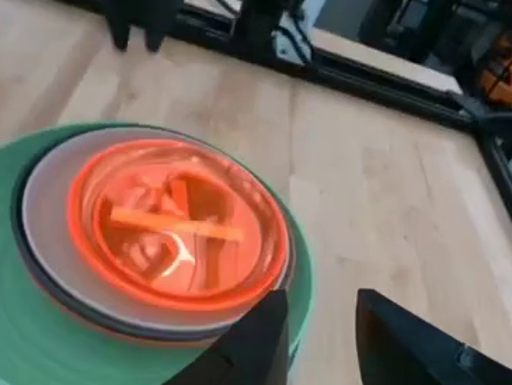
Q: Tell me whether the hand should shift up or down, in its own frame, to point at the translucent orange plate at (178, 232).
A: down
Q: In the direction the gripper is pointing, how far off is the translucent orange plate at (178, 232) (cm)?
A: 21.1 centimeters
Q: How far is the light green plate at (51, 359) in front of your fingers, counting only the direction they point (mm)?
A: 123 millimeters
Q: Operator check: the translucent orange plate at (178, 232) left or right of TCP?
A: left
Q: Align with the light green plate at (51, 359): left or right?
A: left
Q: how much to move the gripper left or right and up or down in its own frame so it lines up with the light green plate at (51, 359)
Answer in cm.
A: left by 14.1 centimeters; down by 10.7 centimeters
